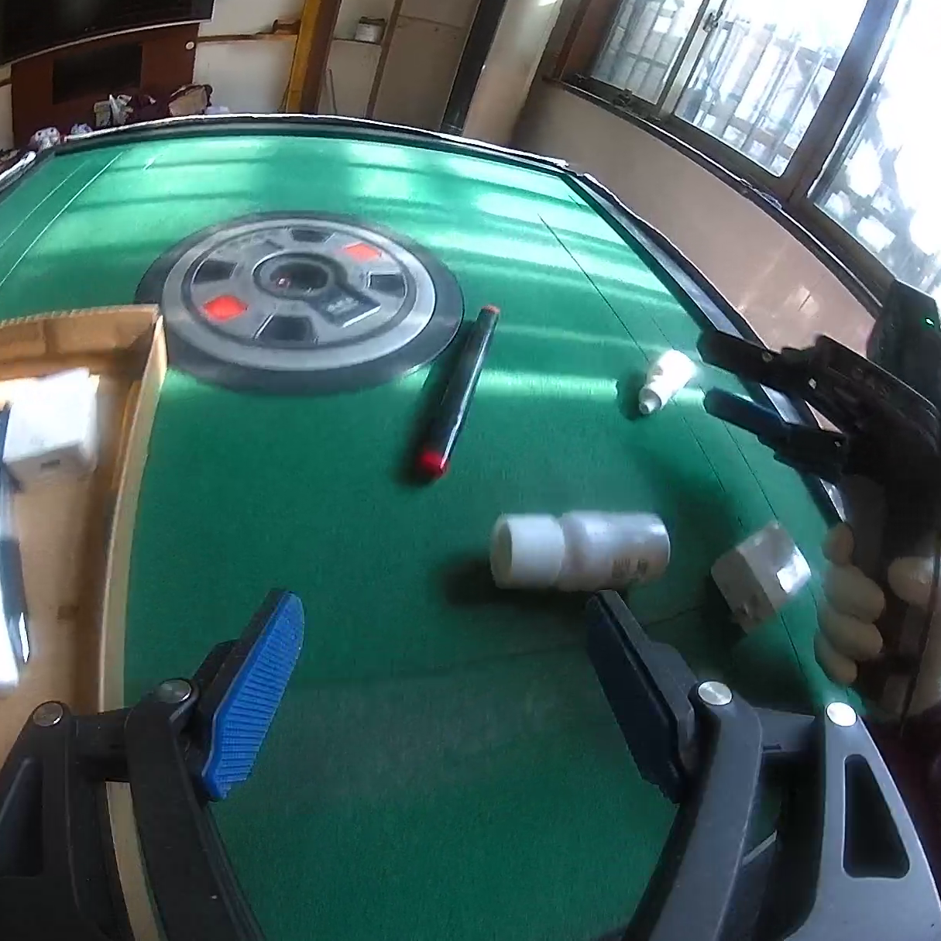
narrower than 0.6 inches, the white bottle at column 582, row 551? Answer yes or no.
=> No
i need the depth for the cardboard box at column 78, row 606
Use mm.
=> 141 millimeters from the camera.
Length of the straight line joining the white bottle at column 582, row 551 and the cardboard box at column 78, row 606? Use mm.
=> Looks like 207 millimeters.
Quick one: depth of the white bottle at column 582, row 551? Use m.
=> Looks like 0.188 meters.
